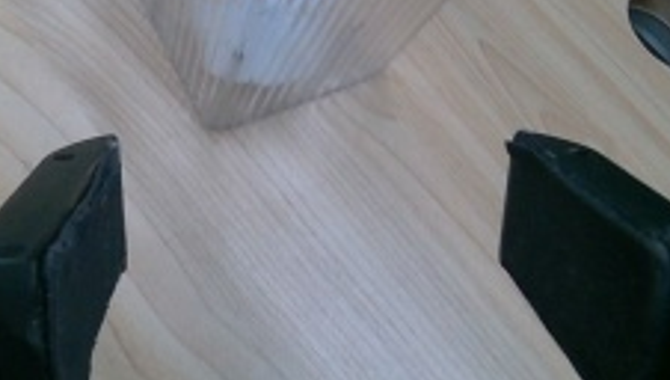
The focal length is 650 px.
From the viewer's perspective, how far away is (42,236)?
0.221ft

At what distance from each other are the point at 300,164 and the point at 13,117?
0.318 ft

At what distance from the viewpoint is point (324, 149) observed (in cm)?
23.2

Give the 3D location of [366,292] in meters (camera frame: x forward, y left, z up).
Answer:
(0.218, -0.009, -0.033)

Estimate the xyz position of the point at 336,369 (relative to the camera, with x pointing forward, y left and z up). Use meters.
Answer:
(0.205, 0.000, -0.055)

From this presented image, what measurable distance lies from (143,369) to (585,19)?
9.60 inches

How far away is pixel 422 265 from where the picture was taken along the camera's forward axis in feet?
0.748

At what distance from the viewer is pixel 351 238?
0.223 meters

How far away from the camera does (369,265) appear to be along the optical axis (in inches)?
8.71

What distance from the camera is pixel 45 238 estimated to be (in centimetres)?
6.7

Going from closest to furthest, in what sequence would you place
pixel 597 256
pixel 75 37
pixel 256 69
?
pixel 597 256 < pixel 256 69 < pixel 75 37

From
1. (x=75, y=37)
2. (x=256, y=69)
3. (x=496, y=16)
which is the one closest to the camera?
(x=256, y=69)

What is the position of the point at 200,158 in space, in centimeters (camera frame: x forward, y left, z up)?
(21.4, 4.6, 1.1)

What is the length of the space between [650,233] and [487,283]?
16.3 cm

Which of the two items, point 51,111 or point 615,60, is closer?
point 51,111

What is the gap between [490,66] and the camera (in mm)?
273

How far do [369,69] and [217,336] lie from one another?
10.6cm

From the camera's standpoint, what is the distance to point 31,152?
0.637ft

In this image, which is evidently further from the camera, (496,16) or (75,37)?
(496,16)

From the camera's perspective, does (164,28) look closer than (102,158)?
No

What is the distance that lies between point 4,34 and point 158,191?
77 mm

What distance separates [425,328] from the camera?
0.724 ft

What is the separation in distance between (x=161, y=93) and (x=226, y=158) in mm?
32
